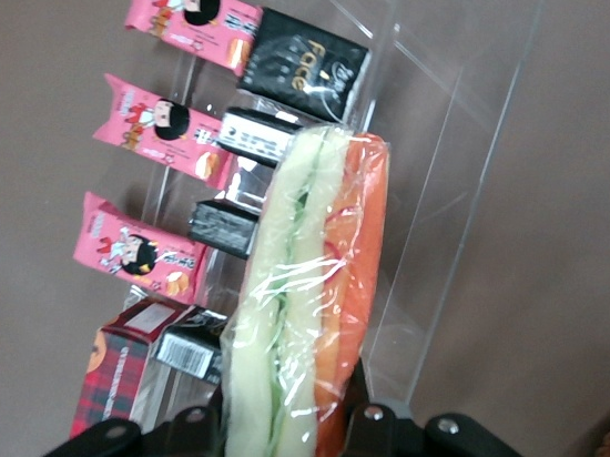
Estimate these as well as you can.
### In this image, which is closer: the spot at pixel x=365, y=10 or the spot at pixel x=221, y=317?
the spot at pixel x=221, y=317

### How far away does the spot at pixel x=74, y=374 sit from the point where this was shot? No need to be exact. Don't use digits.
forty-five centimetres

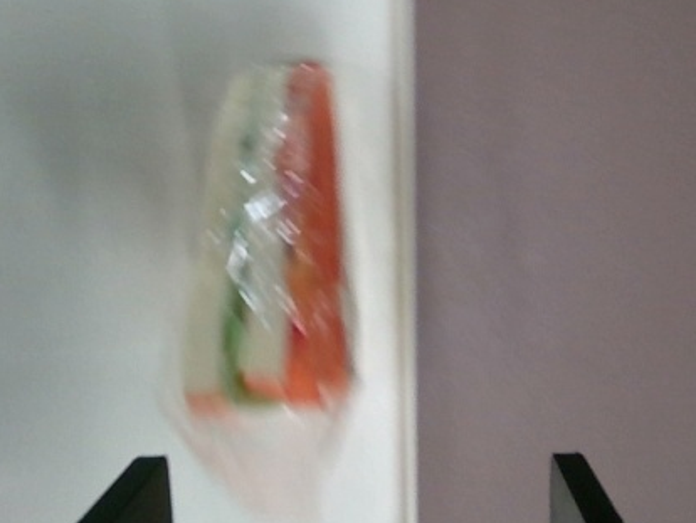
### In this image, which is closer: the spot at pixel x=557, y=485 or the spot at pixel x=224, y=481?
the spot at pixel x=557, y=485

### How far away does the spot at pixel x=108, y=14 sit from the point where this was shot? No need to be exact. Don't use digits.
twenty-seven centimetres

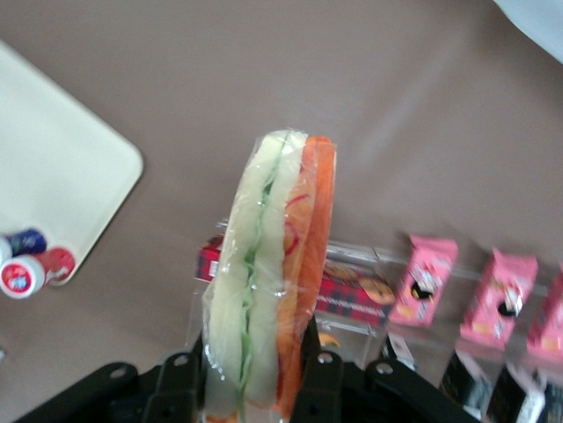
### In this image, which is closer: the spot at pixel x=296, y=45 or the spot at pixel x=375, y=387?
the spot at pixel x=375, y=387

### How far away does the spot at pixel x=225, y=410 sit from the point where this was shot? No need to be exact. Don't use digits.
twelve centimetres

